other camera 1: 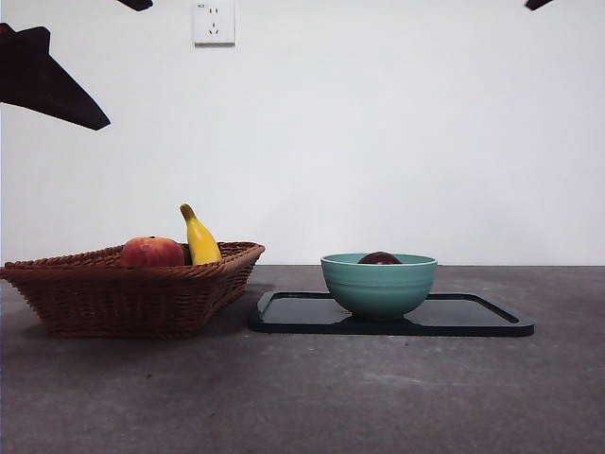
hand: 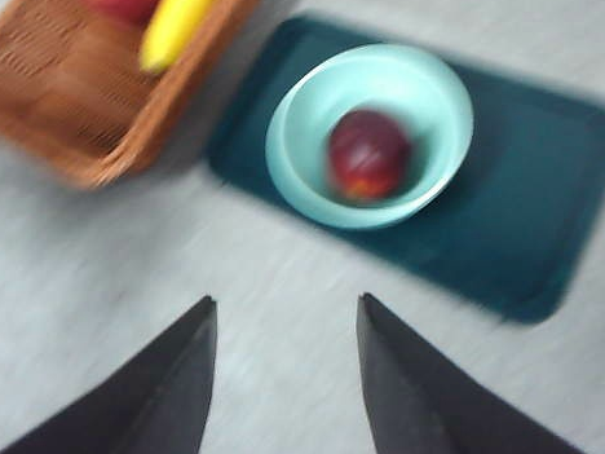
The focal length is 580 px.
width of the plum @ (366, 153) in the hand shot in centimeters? 5.2
